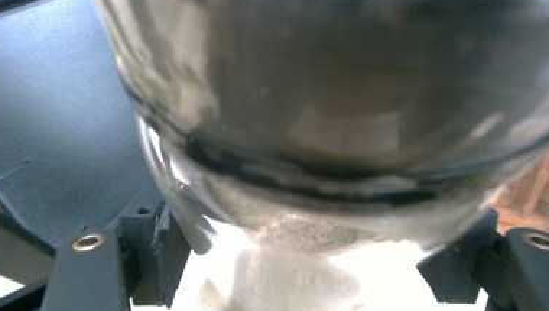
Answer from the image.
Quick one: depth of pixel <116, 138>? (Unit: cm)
14.9
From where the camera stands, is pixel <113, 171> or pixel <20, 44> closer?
pixel <113, 171>
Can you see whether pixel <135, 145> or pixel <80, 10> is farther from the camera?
pixel <80, 10>
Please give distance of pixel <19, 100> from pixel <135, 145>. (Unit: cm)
7.1
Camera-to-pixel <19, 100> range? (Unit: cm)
15.7
